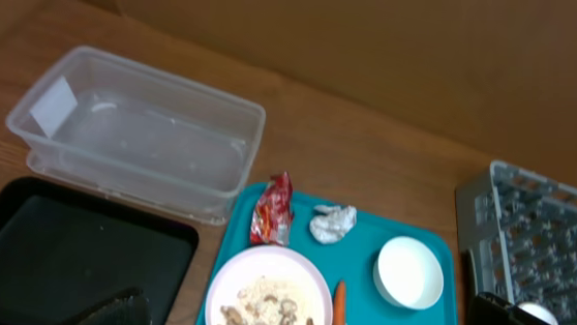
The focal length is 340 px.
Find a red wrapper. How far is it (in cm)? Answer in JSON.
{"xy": [273, 215], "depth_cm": 55.8}
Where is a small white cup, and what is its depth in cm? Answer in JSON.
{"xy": [408, 279], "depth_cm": 57.3}
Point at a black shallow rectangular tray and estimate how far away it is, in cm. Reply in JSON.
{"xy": [73, 247], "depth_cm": 46.7}
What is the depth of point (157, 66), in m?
0.68
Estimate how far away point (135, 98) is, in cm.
59.4
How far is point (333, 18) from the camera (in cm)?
64.3
